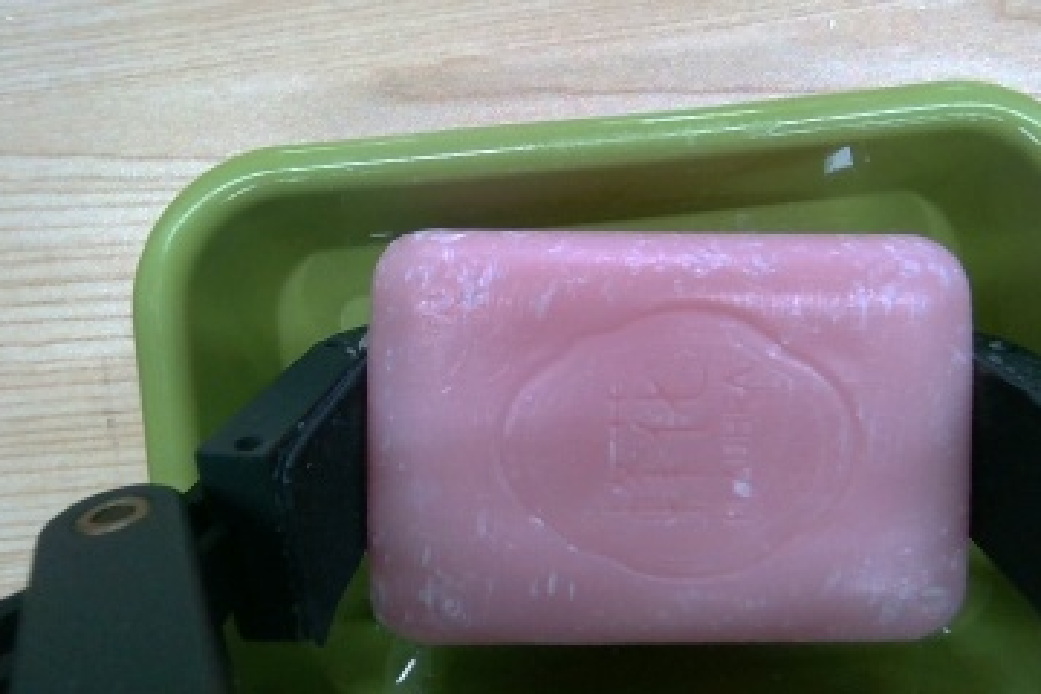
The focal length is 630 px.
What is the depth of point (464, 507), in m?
0.071
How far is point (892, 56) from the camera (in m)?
0.118
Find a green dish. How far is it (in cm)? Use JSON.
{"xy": [952, 163], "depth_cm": 9.0}
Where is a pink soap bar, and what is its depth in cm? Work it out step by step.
Location: (672, 403)
Edges: (371, 436), (967, 436)
Span in the image = 967 - 371 = 596 px
True span ≈ 6.9 cm
Depth = focal length × true span / span in the image = 630 × 6.9 / 596 = 7.3 cm
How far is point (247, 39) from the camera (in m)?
0.119
